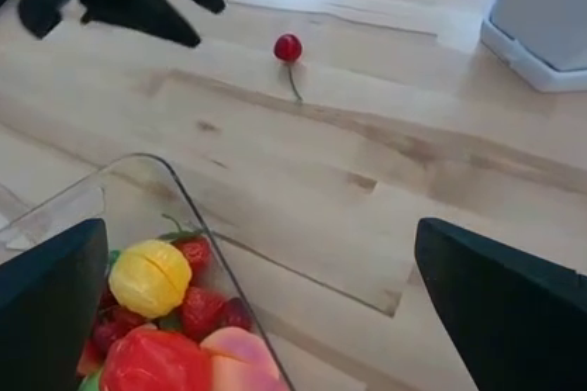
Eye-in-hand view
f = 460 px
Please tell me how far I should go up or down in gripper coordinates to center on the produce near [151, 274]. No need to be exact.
Go 11 cm down.

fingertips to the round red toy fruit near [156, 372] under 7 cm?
no

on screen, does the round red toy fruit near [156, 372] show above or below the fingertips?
In the picture, the round red toy fruit near [156, 372] is below the fingertips.

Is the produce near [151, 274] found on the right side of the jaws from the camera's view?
no

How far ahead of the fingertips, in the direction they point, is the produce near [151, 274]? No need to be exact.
The produce near [151, 274] is 15 cm ahead.

